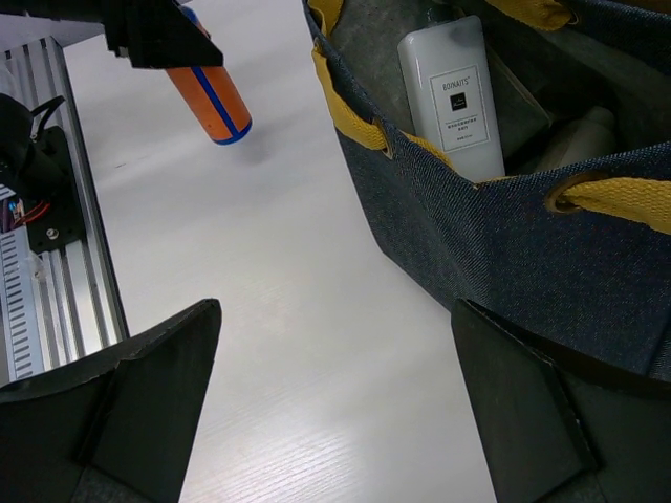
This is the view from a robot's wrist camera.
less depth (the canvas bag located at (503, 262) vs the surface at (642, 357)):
canvas bag located at (503, 262)
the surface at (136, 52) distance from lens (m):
0.348
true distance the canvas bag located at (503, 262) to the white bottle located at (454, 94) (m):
0.226
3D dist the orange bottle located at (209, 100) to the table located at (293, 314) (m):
0.249
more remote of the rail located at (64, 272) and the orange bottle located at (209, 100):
rail
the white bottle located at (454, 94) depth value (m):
0.389
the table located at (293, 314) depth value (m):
0.474
